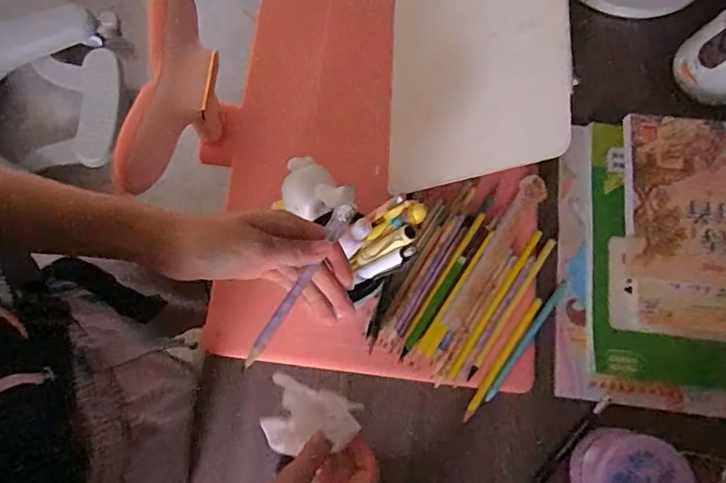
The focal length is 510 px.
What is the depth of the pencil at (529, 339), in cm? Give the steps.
Edge pixels: (567, 281), (483, 401)
True size parallel to the image plane ≈ 14.4 cm
Size in pixels = sqrt((567 - 483)^2 + (401 - 281)^2) = 146 px
Depth = focal length * true size / size in pixels = 510 * 14.4 / 146 = 50.3 cm
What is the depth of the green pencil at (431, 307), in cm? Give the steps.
Edge pixels: (465, 257), (402, 356)
True size parallel to the image plane ≈ 11.3 cm
Size in pixels = sqrt((465 - 402)^2 + (356 - 257)^2) = 117 px
Depth = focal length * true size / size in pixels = 510 * 11.3 / 117 = 49.3 cm
